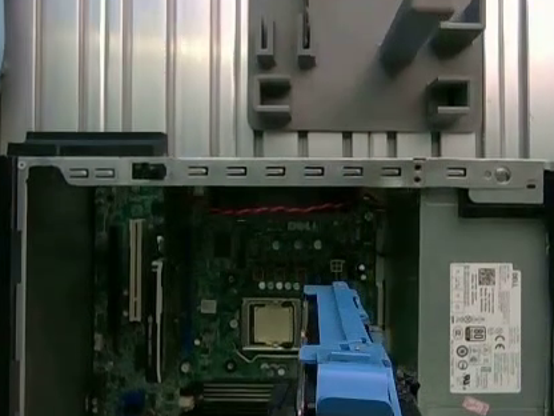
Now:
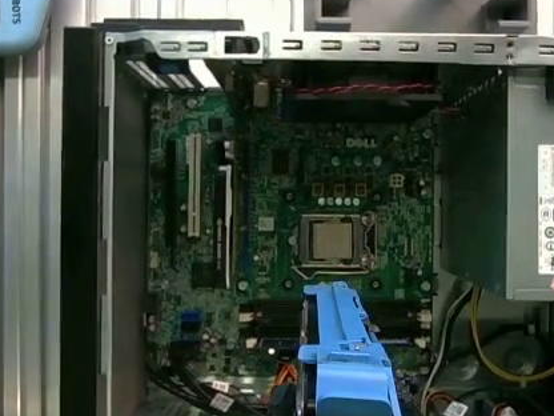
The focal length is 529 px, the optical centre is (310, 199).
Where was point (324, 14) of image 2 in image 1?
[263, 100]
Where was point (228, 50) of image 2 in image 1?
[135, 176]
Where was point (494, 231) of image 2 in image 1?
[412, 342]
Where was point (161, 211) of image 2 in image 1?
[106, 294]
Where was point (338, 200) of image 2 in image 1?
[279, 284]
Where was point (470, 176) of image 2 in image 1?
[400, 274]
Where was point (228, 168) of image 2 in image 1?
[159, 263]
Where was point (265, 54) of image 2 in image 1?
[171, 180]
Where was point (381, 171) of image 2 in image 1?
[323, 254]
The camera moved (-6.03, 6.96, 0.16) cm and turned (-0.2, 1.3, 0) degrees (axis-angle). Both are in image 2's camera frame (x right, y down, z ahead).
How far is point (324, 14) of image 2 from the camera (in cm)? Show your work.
Match in image 1: (263, 100)
Lens distortion: small
With the camera's turn undone = (263, 100) rotated by (0.2, -1.3, 0) degrees = (251, 98)
Parallax in y = 98 - 14 = 84 px
Pixels from centre = 98 - 199 = -101 px
Depth = (focal length * move down - pixels from centre * move ahead) / parallax = (529 * 6.96 - (-101) * 0.16) / 84 = (3681.84 - (-16.16)) / 84 = 3698 / 84 = 44.0 cm
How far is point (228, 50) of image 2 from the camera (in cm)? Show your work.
Match in image 1: (135, 176)
Lens distortion: small
With the camera's turn undone = (135, 176) rotated by (0.2, -1.3, 0) degrees = (122, 174)
Parallax in y = 174 - 50 = 124 px
Pixels from centre = 174 - 199 = -25 px
Depth = (focal length * move down - pixels from centre * move ahead) / parallax = (529 * 6.96 - (-25) * 0.16) / 124 = (3681.84 - (-4)) / 124 = 3685.84 / 124 = 29.7 cm
